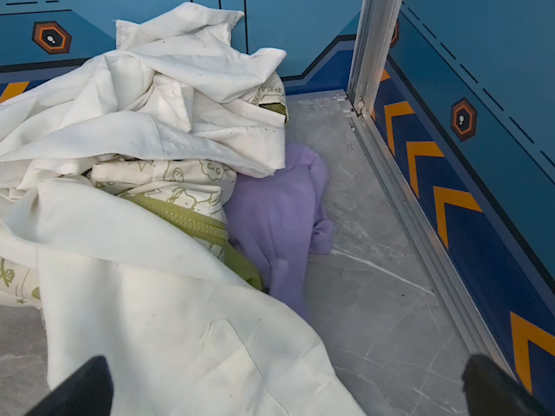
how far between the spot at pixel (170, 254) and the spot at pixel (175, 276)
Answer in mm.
15
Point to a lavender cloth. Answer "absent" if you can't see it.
(281, 215)
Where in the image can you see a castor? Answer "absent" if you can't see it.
absent
